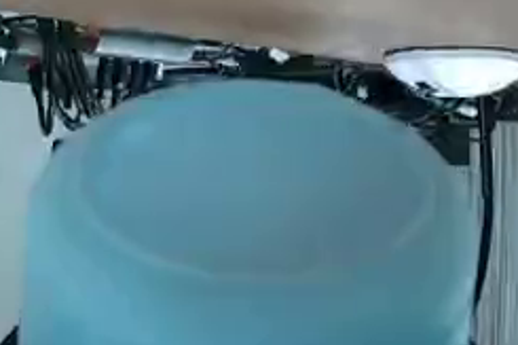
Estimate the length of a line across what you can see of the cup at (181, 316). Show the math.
Real span ≈ 5.5 cm
Opposite edges: (22, 316), (470, 316)
Apparent span = 470 - 22 = 448 px
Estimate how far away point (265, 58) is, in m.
0.87
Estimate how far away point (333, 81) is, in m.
0.98
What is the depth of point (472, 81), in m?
0.78
